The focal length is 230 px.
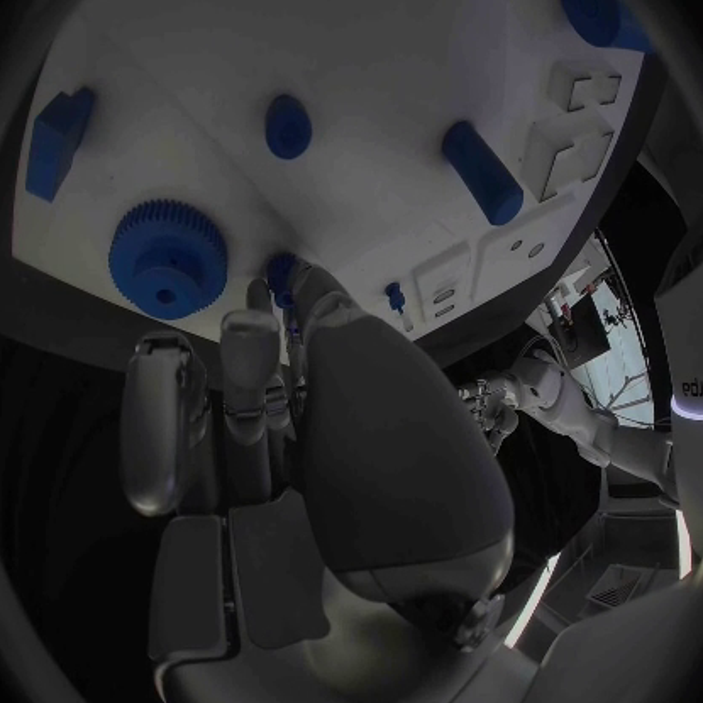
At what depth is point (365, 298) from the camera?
19.7 cm

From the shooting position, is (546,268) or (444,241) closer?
(444,241)

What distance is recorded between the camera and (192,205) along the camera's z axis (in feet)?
0.26

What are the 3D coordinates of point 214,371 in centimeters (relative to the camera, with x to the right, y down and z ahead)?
(-15.0, 1.9, 22.0)

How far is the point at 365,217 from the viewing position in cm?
10.6

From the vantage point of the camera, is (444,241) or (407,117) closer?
(407,117)

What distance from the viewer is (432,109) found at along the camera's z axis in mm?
64

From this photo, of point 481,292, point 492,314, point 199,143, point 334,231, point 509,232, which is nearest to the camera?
point 199,143

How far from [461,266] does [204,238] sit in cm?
19.4

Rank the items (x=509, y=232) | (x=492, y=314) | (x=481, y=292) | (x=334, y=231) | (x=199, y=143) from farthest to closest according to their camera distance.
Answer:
1. (x=492, y=314)
2. (x=481, y=292)
3. (x=509, y=232)
4. (x=334, y=231)
5. (x=199, y=143)

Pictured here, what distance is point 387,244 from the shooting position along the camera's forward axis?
0.15m

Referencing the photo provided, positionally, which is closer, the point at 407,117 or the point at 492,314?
the point at 407,117

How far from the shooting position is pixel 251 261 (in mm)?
120

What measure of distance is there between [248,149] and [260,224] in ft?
0.14

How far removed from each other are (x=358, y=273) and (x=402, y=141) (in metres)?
0.09

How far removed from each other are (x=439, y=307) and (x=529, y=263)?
0.14 meters

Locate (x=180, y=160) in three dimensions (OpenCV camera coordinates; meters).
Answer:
(-0.066, -0.059, 0.060)

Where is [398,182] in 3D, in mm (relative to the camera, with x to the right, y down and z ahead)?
(22, -62, 92)

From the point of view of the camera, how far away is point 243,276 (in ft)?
0.42

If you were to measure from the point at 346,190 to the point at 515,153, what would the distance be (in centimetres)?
11.7

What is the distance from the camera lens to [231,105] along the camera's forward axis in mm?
46

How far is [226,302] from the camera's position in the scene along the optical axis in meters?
0.14
